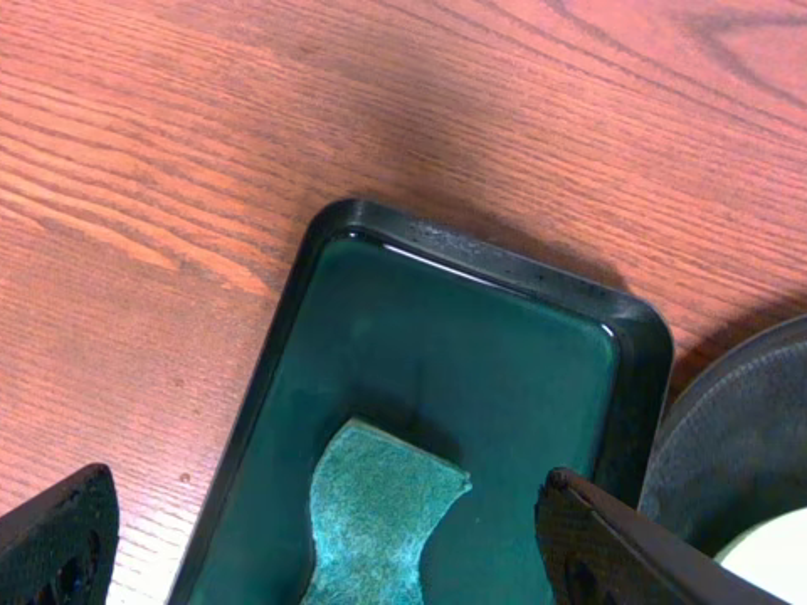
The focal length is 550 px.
the sponge at pixel column 374, row 515 distance (gripper tips) (centimeters): 16.7
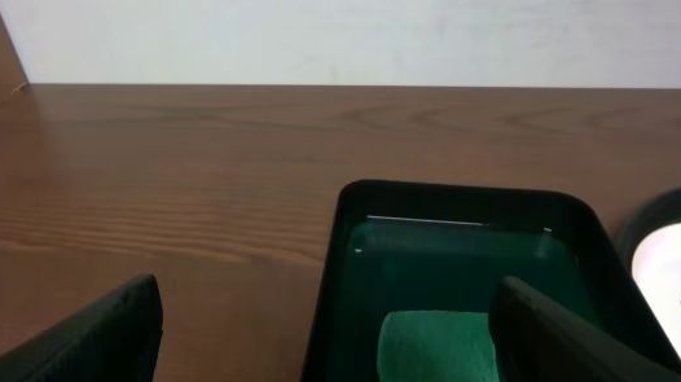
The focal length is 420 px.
the green sponge at pixel column 435, row 350 distance (gripper tips) (centimeters): 15.9
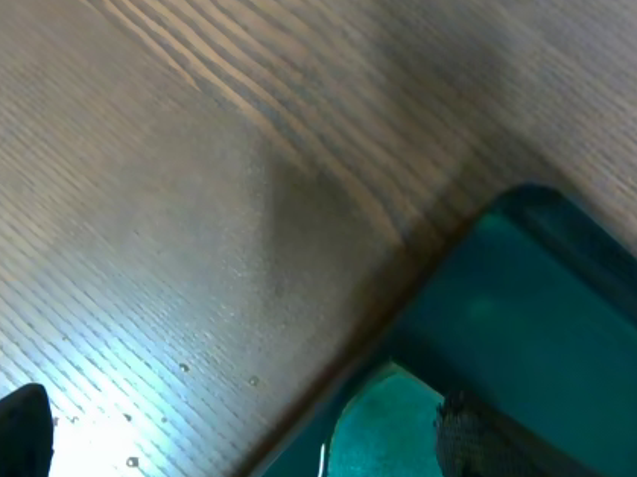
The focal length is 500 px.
the sponge at pixel column 386, row 444 distance (gripper tips) (centimeters): 15.2
